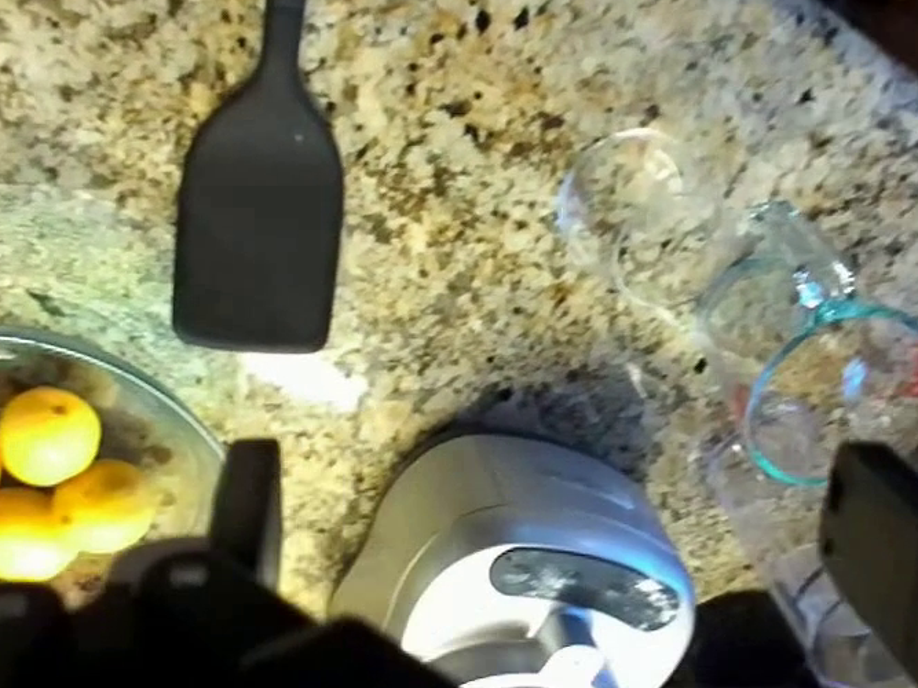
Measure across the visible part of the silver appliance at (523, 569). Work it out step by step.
Physical span ≈ 21.7 cm
Endpoints: (381, 497), (686, 652)
Span in pixels = √((686 − 381)² + (652 − 497)²) = 342 px
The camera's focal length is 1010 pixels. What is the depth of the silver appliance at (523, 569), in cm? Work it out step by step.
Depth = focal length × physical span ÷ span in pixels = 1010 × 21.7 ÷ 342 = 64.1 cm
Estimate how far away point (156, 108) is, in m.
0.548
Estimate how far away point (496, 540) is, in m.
0.588
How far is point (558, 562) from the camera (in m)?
0.595
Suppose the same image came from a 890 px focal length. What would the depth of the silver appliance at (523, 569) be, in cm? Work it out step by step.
Depth = focal length × physical span ÷ span in pixels = 890 × 21.7 ÷ 342 = 56.5 cm
